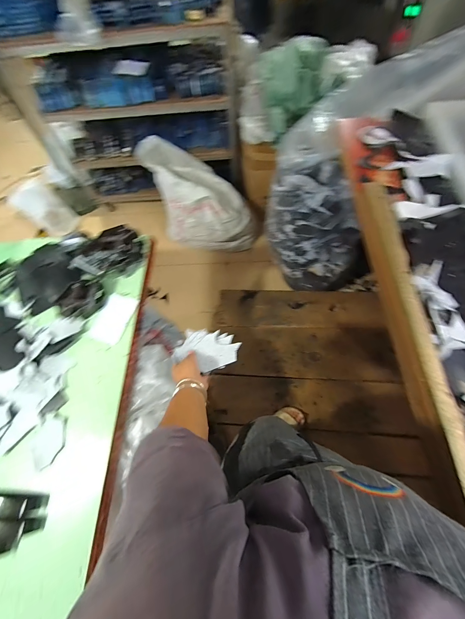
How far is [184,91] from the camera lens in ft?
4.389

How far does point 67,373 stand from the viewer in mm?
793

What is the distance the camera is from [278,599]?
0.129 meters

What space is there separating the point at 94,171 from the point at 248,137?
1.217 metres

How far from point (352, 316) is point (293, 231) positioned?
0.593 meters

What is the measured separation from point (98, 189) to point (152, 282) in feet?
2.891

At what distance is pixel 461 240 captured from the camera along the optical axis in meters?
0.578

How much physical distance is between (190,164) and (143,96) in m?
0.385

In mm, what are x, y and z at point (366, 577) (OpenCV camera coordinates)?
(76, 152, 148)

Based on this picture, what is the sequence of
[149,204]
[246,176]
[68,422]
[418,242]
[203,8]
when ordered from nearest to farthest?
[418,242] < [68,422] < [203,8] < [246,176] < [149,204]

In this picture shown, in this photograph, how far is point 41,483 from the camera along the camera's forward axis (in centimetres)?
66.2

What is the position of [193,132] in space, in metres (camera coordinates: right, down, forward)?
(-0.240, -1.098, 1.615)

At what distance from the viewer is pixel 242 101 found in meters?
1.430

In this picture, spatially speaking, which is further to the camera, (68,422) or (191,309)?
(191,309)

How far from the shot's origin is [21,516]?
2.055ft

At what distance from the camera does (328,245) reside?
1294 millimetres

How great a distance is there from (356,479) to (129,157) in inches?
75.66

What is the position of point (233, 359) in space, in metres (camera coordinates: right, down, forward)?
(0.001, 0.114, 0.599)

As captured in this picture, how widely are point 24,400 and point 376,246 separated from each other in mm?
1004

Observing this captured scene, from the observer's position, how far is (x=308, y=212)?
42.97 inches

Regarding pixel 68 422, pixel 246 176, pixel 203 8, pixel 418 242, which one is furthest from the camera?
pixel 246 176

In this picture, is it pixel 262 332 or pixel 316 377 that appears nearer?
pixel 316 377

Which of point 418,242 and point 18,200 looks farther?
point 18,200
